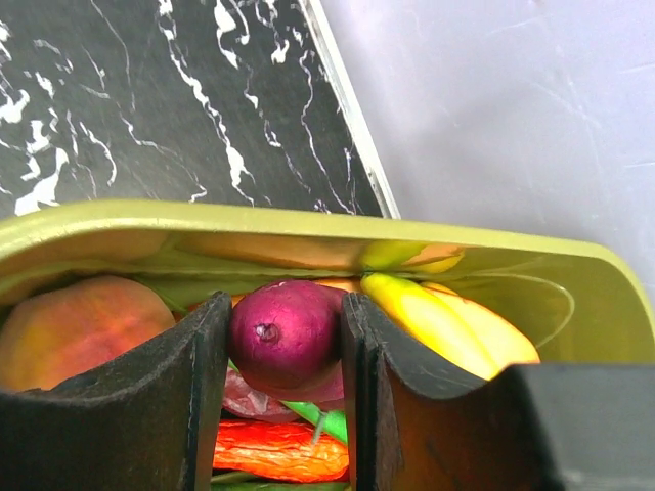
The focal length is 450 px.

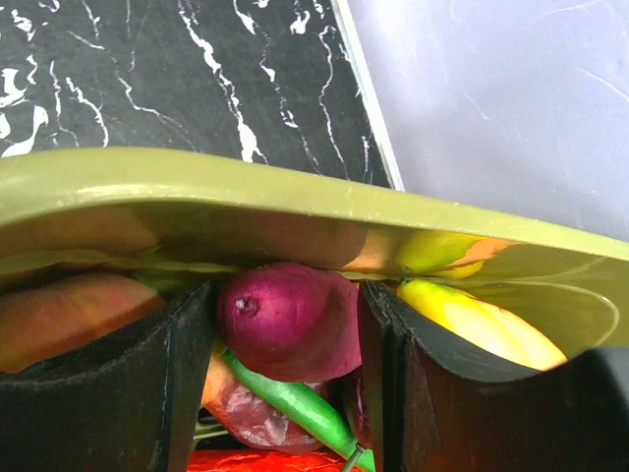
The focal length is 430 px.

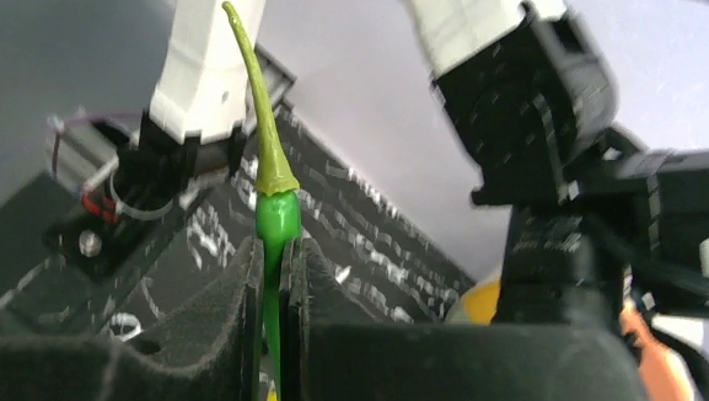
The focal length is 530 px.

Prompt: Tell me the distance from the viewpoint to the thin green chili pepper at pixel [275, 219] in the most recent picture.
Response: 13.8cm

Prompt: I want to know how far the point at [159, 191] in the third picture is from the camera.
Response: 43.5cm

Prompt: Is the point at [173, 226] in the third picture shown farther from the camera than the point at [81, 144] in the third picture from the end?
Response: Yes

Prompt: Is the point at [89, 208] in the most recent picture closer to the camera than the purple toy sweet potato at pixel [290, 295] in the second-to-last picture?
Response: No

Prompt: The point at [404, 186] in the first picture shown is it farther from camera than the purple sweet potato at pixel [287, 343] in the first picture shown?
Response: Yes

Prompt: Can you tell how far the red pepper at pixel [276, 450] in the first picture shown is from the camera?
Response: 25.9cm

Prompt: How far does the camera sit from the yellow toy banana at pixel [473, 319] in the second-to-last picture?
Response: 21.7cm

